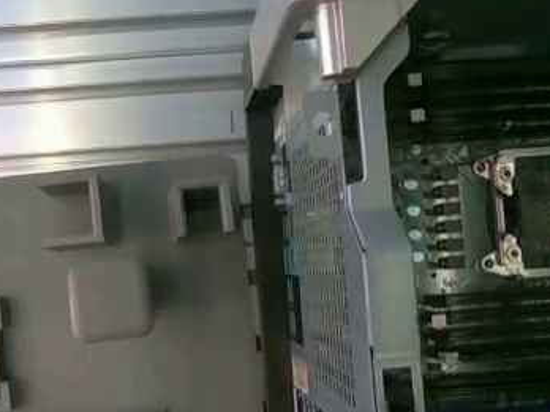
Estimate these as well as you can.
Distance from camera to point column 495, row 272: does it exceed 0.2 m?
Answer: yes
